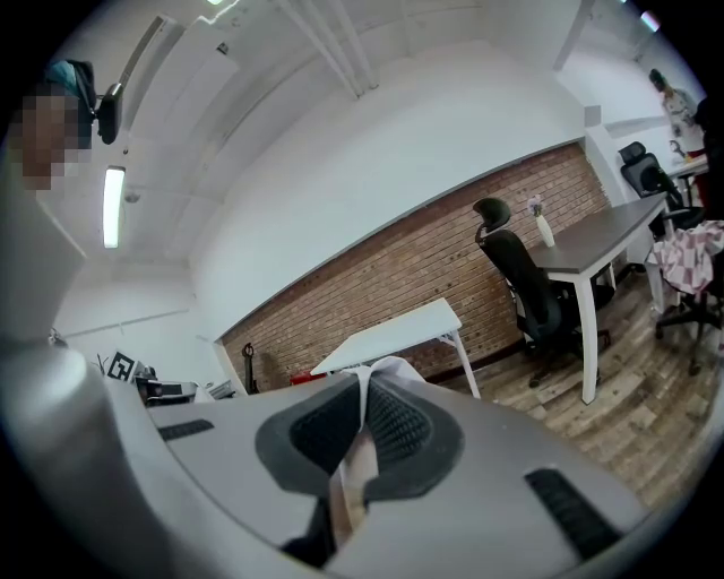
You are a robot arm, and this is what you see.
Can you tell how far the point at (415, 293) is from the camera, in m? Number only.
1.382

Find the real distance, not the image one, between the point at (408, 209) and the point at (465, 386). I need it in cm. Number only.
149.7

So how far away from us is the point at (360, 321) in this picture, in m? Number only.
1.565

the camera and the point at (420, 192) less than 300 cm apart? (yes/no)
Yes

